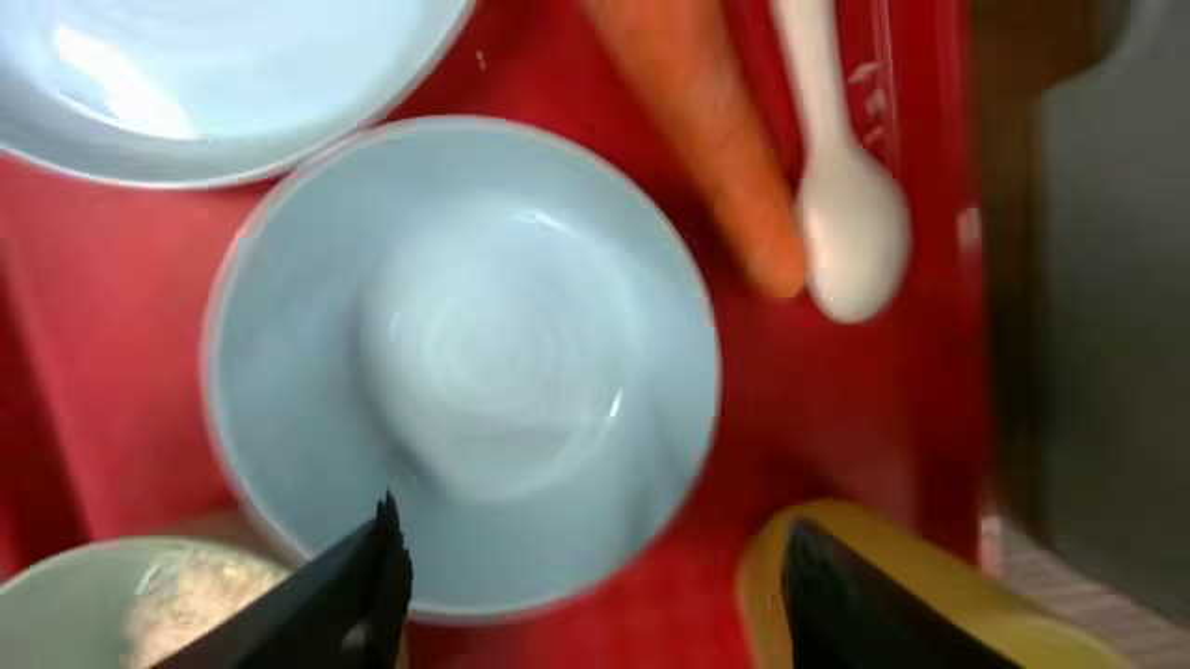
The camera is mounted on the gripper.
How far from the camera would you say the orange carrot is (centimetres)? -> 15.9
open gripper how much for the pale blue bowl located at (467, 363) (centimetres)? -> 11.8
Along the viewing direction, how far away is the pale green bowl located at (170, 604) (centimetres)? -> 18.8
Tell me the distance from the viewpoint to the pale blue bowl located at (467, 363). (Unit: centimetres) -> 18.5
